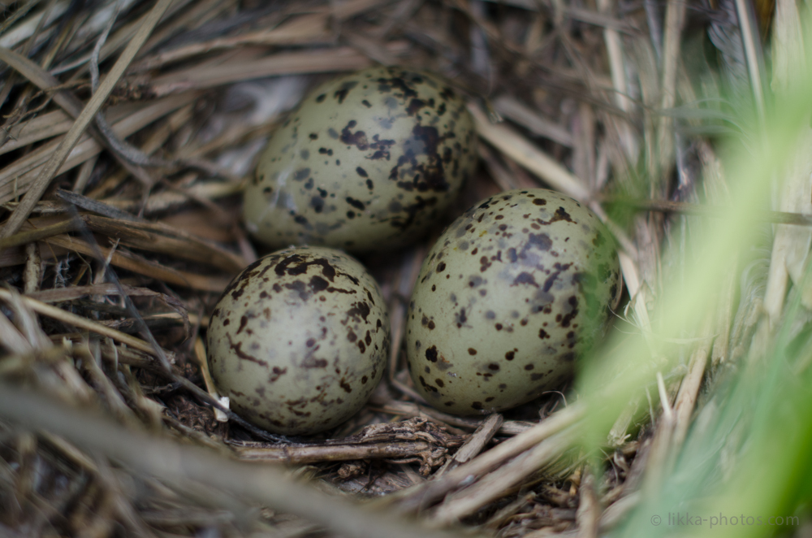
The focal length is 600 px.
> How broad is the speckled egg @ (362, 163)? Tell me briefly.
Somewhere near 3.3 cm.
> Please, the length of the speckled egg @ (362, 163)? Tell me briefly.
4.6 cm, roughly.
